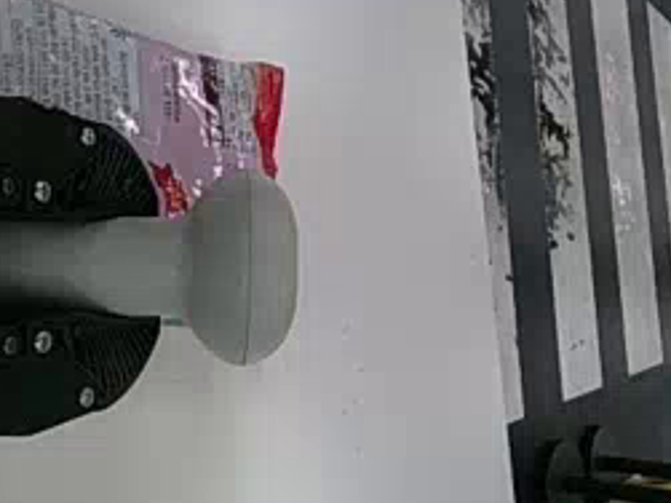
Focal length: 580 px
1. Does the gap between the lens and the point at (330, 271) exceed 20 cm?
yes
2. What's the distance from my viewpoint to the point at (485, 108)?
Around 212.1 cm.
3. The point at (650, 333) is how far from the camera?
It's roughly 310.6 cm from the lens.
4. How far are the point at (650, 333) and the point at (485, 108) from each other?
approx 180.2 cm
